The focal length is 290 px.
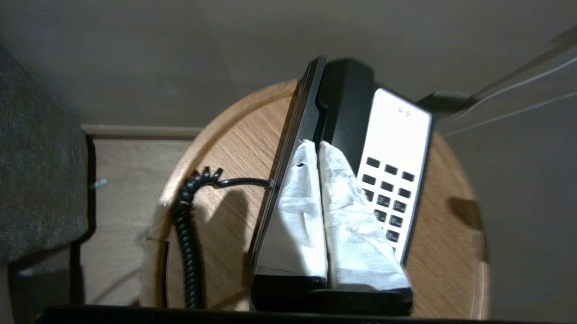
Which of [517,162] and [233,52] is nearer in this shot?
[233,52]

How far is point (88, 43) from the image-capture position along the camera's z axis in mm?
366

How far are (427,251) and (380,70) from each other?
1.061 feet

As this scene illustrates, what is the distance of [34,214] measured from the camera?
39.0 centimetres

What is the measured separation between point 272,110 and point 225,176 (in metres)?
0.088

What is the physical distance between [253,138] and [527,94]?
0.767 meters

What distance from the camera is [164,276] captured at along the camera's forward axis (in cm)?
25.7

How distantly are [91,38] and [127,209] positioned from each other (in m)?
0.549

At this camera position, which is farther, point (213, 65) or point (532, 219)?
point (532, 219)

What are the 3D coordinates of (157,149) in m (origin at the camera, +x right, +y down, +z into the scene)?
(-0.377, -0.046, 0.836)

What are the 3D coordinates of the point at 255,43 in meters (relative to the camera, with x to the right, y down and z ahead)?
(-0.048, -0.169, 0.408)

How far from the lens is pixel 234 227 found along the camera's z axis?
28.6cm

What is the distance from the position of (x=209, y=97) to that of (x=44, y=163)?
0.282 meters

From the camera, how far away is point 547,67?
579 millimetres

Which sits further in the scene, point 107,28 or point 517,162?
point 517,162

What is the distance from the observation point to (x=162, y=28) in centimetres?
35.4

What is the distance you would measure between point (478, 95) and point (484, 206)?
0.446 meters

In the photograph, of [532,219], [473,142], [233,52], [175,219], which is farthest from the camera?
[473,142]

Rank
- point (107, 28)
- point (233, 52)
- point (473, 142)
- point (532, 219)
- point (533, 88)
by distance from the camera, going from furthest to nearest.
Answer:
point (473, 142), point (532, 219), point (533, 88), point (233, 52), point (107, 28)

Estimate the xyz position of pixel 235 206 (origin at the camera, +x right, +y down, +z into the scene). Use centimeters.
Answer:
(-5.4, 4.1, 29.0)

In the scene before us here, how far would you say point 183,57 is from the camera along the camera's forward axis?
0.421 metres

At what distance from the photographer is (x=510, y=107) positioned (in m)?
0.821

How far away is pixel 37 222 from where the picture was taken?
0.400 metres
